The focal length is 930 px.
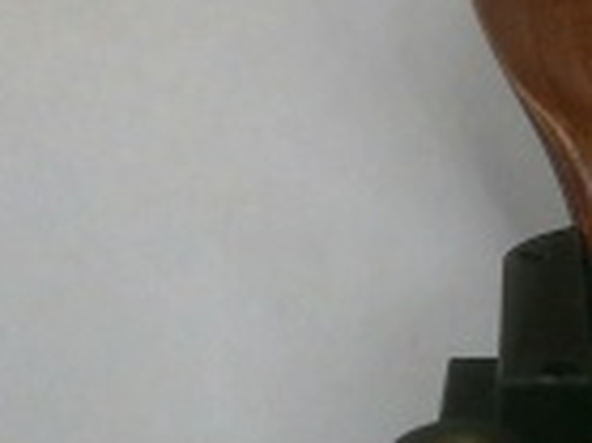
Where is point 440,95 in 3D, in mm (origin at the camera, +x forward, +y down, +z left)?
(130, -18, -20)

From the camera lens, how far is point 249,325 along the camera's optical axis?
0.125m

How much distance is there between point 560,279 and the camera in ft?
0.287

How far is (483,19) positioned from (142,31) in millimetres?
61

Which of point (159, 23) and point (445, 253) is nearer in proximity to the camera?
point (445, 253)

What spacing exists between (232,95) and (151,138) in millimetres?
12

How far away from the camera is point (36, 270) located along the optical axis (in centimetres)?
13.5

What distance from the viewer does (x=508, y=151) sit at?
0.125 metres

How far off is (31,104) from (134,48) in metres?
0.016

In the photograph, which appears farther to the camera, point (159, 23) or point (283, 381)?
point (159, 23)

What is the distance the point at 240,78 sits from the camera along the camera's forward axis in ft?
0.453

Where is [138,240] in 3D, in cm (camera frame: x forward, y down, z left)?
(13.3, 0.3, 2.0)

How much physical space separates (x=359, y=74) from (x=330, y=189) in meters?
0.018

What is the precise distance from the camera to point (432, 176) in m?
0.126

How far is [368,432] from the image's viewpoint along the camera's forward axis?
0.380 ft

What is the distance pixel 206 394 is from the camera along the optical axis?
123 millimetres

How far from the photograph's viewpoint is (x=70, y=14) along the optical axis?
0.486 ft

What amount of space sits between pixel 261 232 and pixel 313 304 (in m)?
0.013

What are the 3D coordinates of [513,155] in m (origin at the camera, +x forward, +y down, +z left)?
(0.124, -0.009, -0.030)

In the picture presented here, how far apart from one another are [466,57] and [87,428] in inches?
2.76
